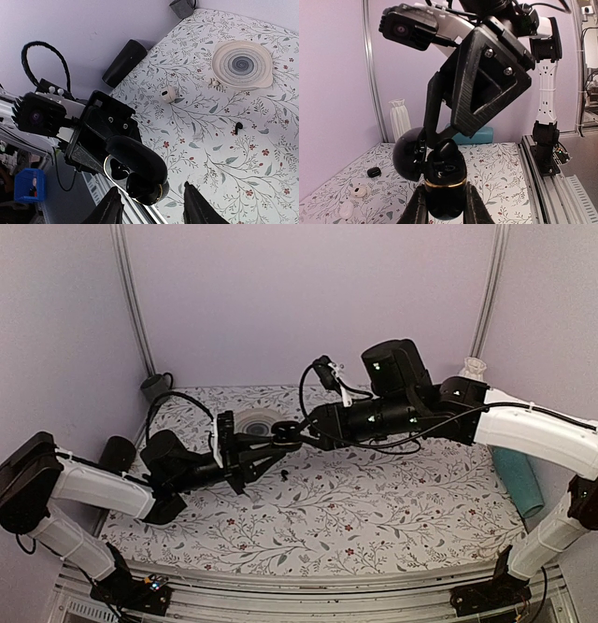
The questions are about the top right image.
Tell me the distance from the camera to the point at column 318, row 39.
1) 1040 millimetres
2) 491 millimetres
2
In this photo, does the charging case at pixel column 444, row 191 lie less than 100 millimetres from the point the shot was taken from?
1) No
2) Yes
2
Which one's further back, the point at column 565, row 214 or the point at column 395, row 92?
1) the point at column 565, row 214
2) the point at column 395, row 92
2
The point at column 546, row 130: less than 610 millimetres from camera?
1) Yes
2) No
1
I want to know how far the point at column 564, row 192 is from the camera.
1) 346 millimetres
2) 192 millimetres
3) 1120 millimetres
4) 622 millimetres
1
